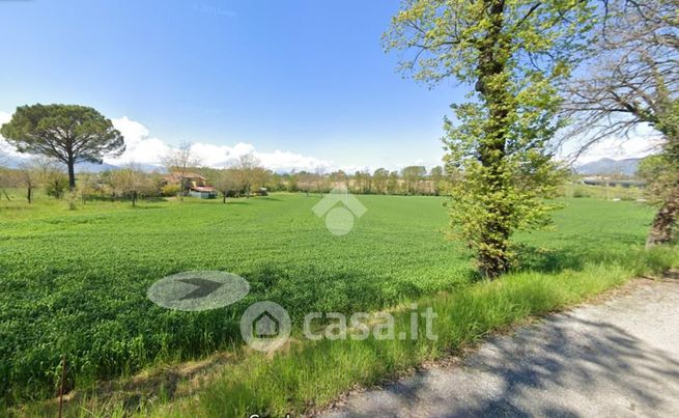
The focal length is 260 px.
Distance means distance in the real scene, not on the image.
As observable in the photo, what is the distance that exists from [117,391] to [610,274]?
8924 millimetres

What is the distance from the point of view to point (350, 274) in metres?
8.59

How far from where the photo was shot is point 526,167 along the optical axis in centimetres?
603

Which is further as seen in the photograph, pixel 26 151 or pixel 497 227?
pixel 26 151

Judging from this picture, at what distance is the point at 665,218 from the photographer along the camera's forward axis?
30.4 feet

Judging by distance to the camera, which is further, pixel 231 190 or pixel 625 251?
pixel 231 190

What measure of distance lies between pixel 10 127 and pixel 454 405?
58.4 metres

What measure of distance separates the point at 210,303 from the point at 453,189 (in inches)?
261

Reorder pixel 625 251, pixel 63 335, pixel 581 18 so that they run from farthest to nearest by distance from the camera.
pixel 625 251, pixel 581 18, pixel 63 335

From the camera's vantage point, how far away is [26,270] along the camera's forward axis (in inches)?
284

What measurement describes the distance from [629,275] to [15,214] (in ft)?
123

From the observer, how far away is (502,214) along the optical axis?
6.25 meters

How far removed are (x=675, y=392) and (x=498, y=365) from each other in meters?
1.59

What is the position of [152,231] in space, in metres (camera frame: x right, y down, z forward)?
(-11.53, 1.41, 15.84)

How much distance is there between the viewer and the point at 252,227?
63.4ft

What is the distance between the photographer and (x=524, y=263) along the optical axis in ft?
27.8

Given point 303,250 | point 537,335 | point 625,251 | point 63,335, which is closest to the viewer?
point 537,335

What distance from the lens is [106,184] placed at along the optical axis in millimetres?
42812

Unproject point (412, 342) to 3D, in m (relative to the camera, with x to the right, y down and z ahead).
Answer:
(0.85, 1.56, 2.99)

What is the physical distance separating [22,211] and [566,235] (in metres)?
44.8

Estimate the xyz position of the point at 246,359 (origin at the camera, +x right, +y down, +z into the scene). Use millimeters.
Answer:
(-1308, 2108, 3596)

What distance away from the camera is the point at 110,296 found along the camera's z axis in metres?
5.81

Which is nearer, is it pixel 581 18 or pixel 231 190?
pixel 581 18
